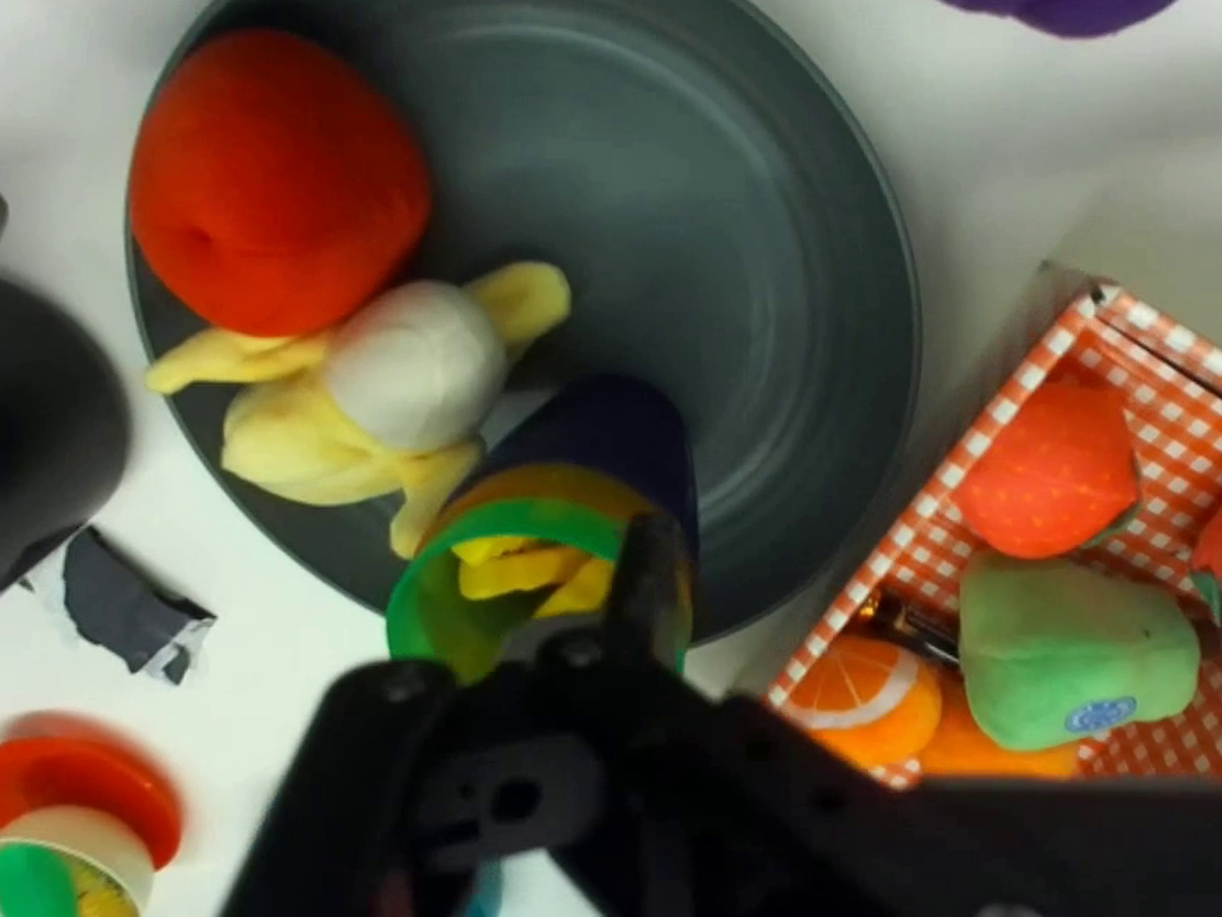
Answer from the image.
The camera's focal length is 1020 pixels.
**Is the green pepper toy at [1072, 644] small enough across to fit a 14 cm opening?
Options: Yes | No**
Yes

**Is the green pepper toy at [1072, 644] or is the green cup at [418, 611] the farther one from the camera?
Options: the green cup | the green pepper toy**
the green pepper toy

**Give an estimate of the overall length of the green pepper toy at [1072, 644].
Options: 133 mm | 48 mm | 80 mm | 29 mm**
80 mm

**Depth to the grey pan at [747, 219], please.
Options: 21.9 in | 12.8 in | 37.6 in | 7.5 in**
12.8 in

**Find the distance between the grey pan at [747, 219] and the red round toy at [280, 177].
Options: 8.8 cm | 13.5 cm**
13.5 cm

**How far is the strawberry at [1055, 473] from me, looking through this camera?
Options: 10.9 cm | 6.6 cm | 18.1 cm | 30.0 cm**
30.0 cm

